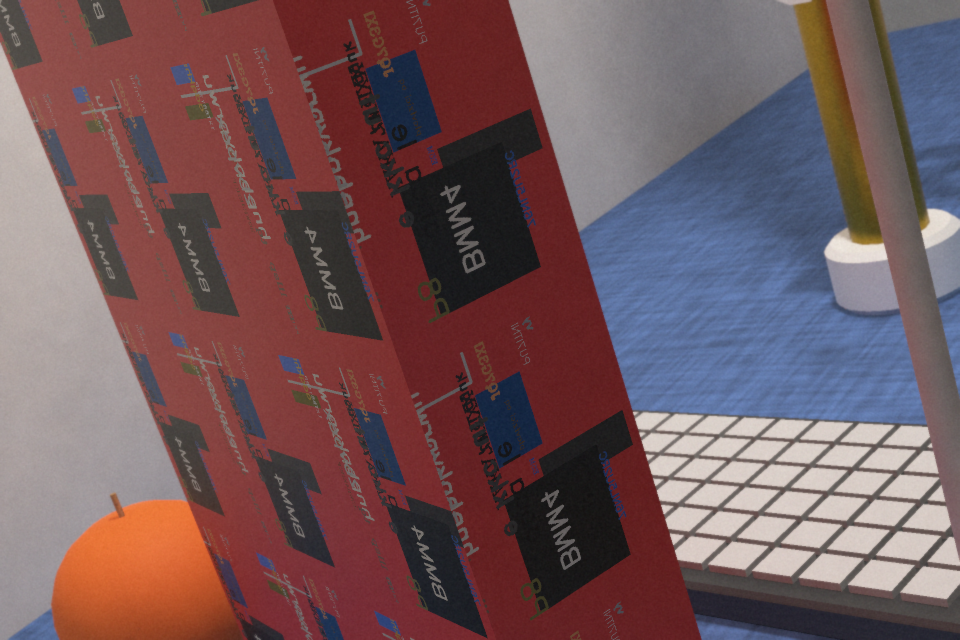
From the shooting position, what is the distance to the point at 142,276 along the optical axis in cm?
42.2

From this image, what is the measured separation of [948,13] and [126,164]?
141.00 inches

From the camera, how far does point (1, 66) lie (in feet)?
2.299

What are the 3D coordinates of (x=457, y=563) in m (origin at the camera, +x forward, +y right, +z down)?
(0.325, -0.005, 0.056)

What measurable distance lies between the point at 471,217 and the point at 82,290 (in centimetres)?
46.4

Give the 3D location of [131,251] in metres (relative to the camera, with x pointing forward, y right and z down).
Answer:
(0.420, -0.104, -0.020)

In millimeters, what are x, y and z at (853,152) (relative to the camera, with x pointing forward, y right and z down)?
(710, 189, -85)

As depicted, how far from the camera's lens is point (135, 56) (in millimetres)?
354

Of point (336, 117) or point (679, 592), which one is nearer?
point (336, 117)

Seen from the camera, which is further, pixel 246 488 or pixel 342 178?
pixel 246 488

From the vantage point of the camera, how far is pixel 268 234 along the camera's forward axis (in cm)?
33.3

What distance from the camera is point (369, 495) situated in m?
0.350

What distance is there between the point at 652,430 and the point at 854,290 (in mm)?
161

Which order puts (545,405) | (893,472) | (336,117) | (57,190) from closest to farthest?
(336,117)
(545,405)
(893,472)
(57,190)

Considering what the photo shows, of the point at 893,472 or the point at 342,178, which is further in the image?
the point at 893,472

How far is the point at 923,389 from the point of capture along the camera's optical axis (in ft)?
1.266

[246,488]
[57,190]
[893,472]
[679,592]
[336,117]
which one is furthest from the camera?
[57,190]

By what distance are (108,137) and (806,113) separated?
0.932 m

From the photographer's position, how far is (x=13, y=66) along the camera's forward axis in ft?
1.437

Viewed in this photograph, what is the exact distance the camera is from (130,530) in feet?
1.812

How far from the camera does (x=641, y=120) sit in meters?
1.170

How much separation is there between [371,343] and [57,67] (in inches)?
6.12

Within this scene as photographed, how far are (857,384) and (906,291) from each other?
0.287 meters
